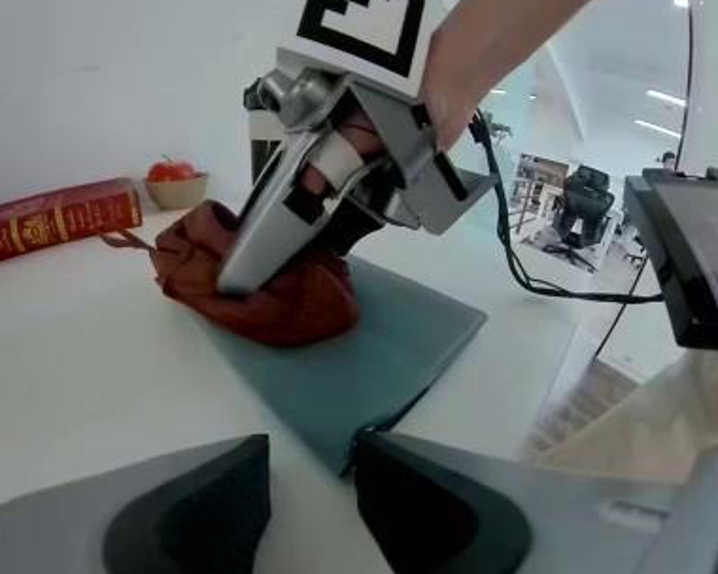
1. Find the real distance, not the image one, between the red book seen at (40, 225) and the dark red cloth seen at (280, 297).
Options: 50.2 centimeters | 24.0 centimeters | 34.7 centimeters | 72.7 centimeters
34.7 centimeters
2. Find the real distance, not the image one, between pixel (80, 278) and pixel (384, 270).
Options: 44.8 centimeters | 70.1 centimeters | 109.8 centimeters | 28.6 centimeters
28.6 centimeters
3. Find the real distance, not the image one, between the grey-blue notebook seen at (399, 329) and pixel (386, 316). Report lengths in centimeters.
1.6 centimeters.
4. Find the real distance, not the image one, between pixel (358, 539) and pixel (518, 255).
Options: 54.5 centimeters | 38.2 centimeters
38.2 centimeters
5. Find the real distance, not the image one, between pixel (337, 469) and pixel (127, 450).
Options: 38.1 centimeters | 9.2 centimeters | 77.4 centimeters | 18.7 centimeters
9.2 centimeters
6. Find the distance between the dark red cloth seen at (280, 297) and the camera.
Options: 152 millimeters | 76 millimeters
152 millimeters
